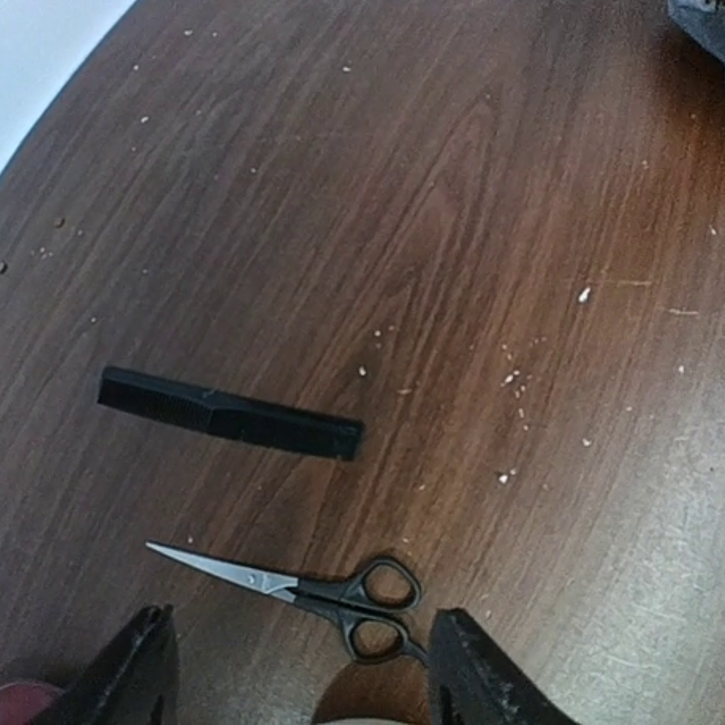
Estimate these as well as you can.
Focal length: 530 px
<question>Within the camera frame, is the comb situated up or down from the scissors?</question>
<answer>up</answer>
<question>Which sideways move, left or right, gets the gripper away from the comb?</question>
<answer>right</answer>
